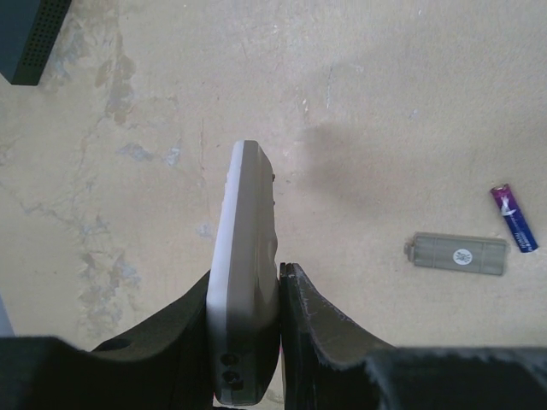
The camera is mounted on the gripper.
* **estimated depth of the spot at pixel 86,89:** 33.2 cm.
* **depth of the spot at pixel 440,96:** 22.5 cm.
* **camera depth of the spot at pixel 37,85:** 35.5 cm.
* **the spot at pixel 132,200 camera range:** 34.2 cm.
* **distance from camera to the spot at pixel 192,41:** 28.1 cm.
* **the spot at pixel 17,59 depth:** 32.1 cm.
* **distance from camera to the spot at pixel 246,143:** 19.7 cm.
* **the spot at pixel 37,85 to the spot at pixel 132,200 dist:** 14.8 cm.
